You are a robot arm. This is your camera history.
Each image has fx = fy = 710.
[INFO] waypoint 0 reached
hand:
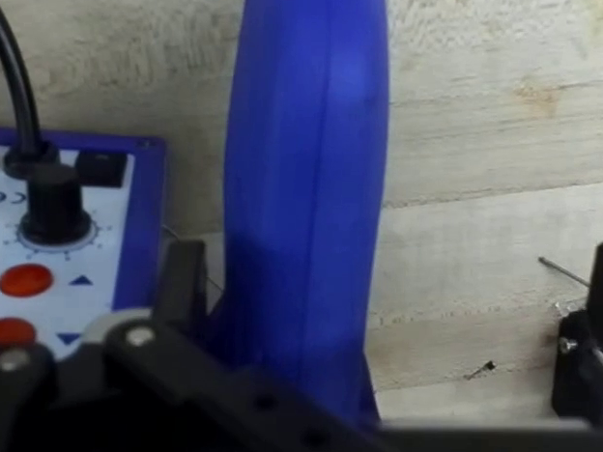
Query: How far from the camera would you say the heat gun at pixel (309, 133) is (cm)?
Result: 14.9
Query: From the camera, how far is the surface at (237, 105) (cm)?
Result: 16.2
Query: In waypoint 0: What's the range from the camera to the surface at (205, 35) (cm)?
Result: 22.8
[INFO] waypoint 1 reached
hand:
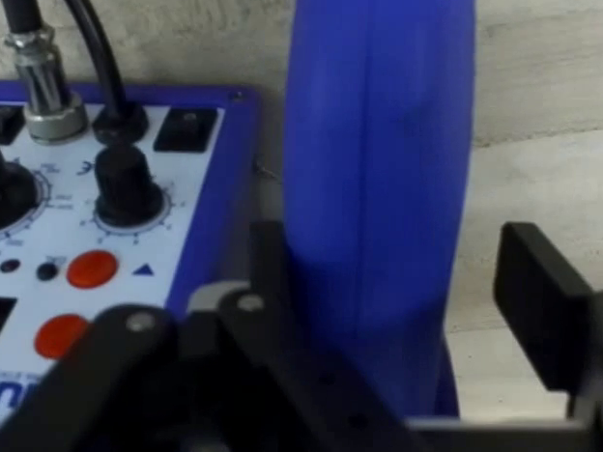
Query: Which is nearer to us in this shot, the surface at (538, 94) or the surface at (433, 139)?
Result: surface at (433, 139)
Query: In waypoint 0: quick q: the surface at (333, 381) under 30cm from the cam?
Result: Yes
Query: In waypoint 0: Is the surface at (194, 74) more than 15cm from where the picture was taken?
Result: Yes
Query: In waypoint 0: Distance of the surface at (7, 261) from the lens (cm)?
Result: 17.0
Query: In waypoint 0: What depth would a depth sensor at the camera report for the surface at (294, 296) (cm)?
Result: 16.1
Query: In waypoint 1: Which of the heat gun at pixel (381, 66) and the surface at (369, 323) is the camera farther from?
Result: surface at (369, 323)
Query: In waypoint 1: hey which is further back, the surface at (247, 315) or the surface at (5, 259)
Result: surface at (5, 259)
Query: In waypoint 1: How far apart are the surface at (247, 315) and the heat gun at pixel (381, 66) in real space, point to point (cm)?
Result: 5.1
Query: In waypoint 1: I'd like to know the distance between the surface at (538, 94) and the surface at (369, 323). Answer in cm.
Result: 11.2
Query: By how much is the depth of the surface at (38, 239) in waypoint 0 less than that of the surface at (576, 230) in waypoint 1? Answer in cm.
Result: 8.2
